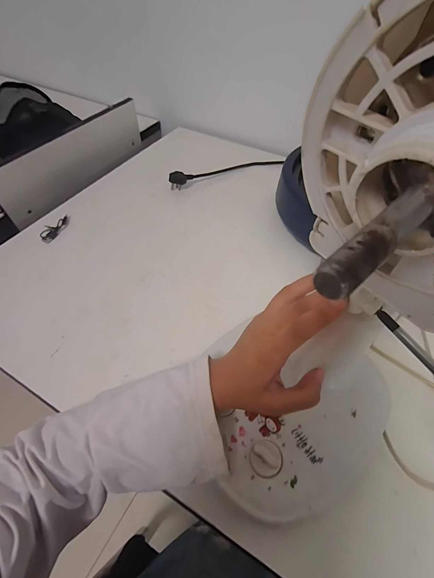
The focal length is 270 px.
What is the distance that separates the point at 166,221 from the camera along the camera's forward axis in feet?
1.715

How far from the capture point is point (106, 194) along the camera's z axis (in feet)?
1.806

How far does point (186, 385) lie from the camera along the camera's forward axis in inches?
10.25

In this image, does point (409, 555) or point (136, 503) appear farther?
point (136, 503)

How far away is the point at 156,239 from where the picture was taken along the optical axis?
503 millimetres

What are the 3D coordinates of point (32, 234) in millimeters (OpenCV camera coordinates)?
(-329, -97, 489)

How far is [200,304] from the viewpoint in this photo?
16.16 inches

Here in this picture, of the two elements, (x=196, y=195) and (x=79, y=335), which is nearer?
(x=79, y=335)

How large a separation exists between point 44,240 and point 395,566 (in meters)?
0.622

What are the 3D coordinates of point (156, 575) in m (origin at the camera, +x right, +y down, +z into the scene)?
(-0.082, 0.390, 0.374)

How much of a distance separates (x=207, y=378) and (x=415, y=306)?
0.187 meters

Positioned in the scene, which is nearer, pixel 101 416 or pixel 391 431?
pixel 101 416

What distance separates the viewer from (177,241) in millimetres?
495

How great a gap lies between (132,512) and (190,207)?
2.974 ft

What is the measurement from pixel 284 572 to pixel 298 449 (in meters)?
0.107

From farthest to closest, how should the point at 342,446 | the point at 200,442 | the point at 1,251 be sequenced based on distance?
the point at 1,251 → the point at 342,446 → the point at 200,442

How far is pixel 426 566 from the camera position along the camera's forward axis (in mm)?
251

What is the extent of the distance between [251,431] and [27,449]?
0.207m

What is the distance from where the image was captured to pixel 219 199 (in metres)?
0.548

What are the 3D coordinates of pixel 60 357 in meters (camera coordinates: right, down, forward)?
(-0.207, 0.091, 0.362)

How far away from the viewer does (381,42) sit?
0.081 meters

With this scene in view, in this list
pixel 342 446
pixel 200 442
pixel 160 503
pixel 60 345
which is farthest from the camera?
pixel 160 503

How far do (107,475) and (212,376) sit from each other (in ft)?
0.438
